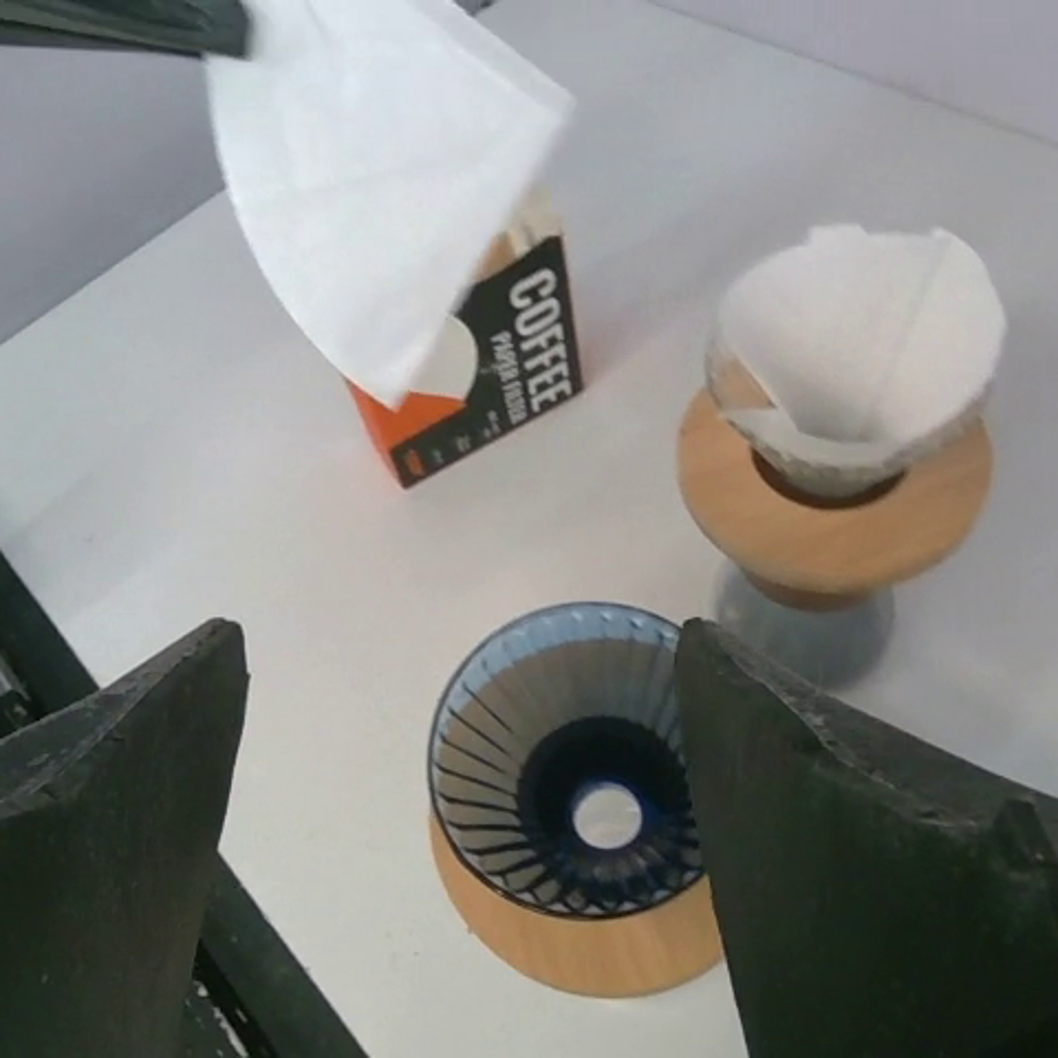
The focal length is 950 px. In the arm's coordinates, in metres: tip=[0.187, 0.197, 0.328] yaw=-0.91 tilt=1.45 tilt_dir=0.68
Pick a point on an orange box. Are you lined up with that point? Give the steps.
Orange box: pixel (499, 380)
Spot straight below the gripper: (585, 884)
Offset right in the picture ≈ -0.041 m
Offset up in the picture ≈ 0.306 m
Picture right, in the arm's axes = (cos(yaw), sin(yaw)) = (cos(-0.91), sin(-0.91)) = (0.614, -0.790)
Picture up, in the arm's axes = (-sin(yaw), cos(yaw)) = (0.790, 0.614)
Move = offset right × picture right + offset up × picture up = -0.041 × (0.614, -0.790) + 0.306 × (0.790, 0.614) = (0.217, 0.220) m
Target = tip + move = (0.187, 0.197) + (0.217, 0.220) = (0.404, 0.417) m
Distance to move = √(0.217² + 0.220²) = 0.309 m
Lined up (within 0.02 m)? 0.309 ≥ 0.02, so no
